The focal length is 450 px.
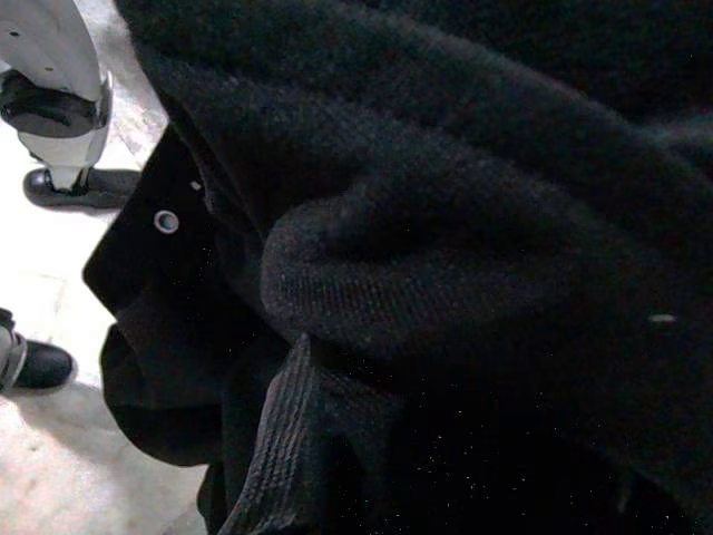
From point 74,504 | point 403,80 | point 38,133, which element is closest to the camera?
point 403,80

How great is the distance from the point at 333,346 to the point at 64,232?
0.765 m

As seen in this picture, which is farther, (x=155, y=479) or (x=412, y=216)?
(x=155, y=479)

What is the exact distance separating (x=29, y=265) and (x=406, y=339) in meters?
0.773

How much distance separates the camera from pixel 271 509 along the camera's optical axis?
0.060 m

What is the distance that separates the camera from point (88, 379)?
66.6cm

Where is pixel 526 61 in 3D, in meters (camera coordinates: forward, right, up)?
(0.056, 0.021, 0.025)

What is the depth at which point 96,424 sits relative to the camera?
0.660 meters

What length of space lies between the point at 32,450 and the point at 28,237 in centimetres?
30.5

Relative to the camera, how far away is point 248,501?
62 millimetres

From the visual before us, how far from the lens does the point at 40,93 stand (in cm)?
38.0

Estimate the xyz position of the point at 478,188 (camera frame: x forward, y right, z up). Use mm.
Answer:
(52, 14, 9)

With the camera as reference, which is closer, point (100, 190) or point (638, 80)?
point (638, 80)

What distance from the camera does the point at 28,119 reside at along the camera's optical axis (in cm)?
39.1

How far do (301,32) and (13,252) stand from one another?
78.0cm

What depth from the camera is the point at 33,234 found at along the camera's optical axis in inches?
26.36

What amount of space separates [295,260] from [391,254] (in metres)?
0.013

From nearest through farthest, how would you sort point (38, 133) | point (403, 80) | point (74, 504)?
point (403, 80)
point (38, 133)
point (74, 504)

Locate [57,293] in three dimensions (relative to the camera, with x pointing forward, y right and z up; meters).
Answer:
(0.661, -0.441, -0.045)

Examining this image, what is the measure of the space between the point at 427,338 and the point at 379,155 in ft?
0.075

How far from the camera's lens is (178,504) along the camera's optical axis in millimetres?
669

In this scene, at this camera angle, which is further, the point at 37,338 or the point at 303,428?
the point at 37,338

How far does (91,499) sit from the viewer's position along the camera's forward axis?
2.083ft
